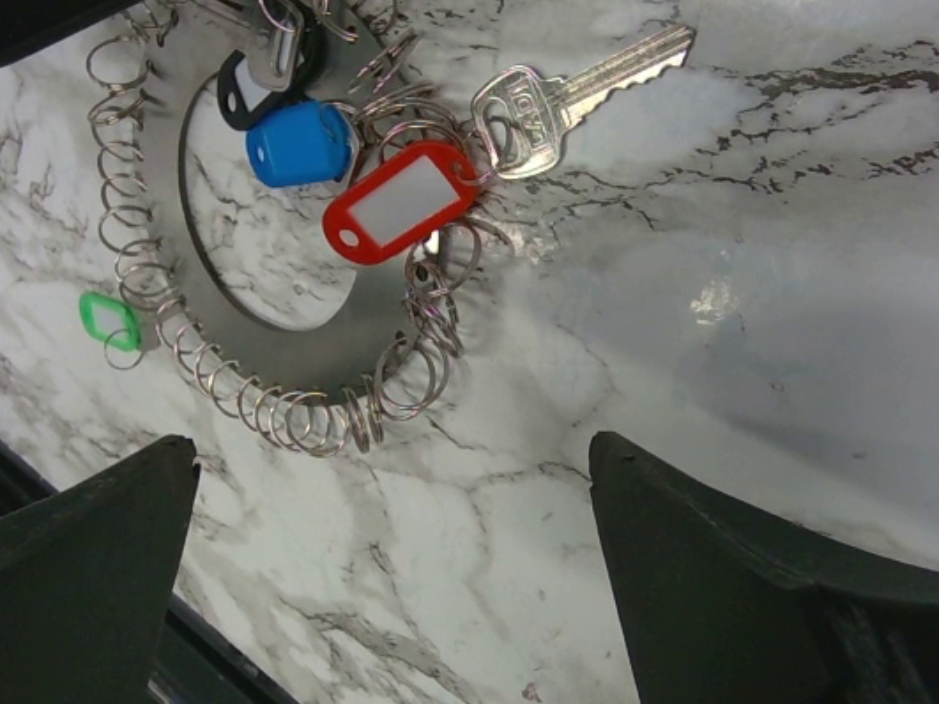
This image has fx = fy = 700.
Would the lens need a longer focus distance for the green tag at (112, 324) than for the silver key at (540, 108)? yes
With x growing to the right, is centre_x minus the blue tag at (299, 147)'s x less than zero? no
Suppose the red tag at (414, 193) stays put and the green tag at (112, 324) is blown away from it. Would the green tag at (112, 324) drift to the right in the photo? no
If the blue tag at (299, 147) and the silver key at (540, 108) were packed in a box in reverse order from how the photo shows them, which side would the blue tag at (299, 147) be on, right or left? right
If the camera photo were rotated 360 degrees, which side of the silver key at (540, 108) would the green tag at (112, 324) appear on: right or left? left
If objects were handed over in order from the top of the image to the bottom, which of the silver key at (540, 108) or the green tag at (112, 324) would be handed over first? the silver key
